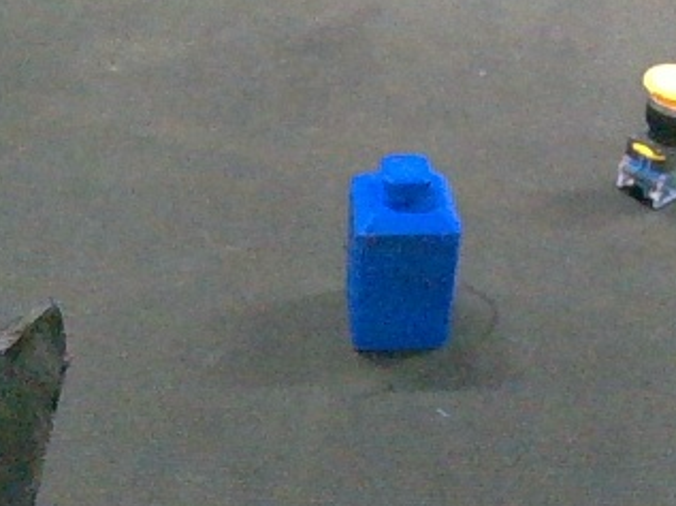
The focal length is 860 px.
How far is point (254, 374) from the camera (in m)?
0.394
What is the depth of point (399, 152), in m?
0.570
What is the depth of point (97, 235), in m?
0.483
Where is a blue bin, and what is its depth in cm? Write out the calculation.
Location: (401, 208)
Edges: (404, 154), (404, 349)
Apparent span = 349 − 154 = 195 px
True span ≈ 9.2 cm
Depth = focal length × true span ÷ apparent span = 860 × 9.2 ÷ 195 = 40.6 cm
